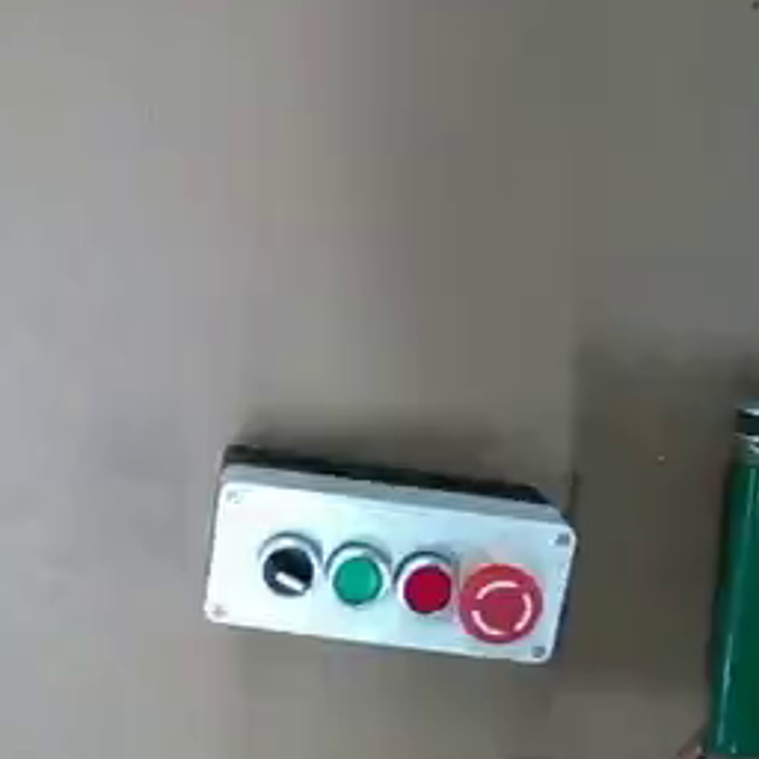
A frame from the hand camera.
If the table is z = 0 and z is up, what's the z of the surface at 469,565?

It's 6.4 centimeters up.

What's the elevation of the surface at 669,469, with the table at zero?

Its height is 0.0 centimeters.

